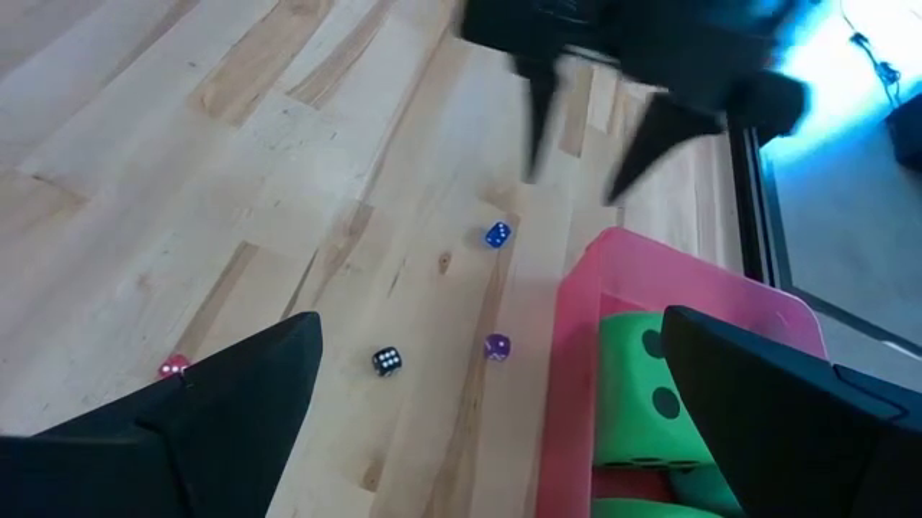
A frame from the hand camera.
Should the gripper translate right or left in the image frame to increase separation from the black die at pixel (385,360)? right
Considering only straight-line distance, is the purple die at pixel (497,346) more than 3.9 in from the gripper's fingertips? yes
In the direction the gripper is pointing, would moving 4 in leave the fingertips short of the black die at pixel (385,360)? yes
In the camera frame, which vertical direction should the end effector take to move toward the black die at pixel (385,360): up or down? down
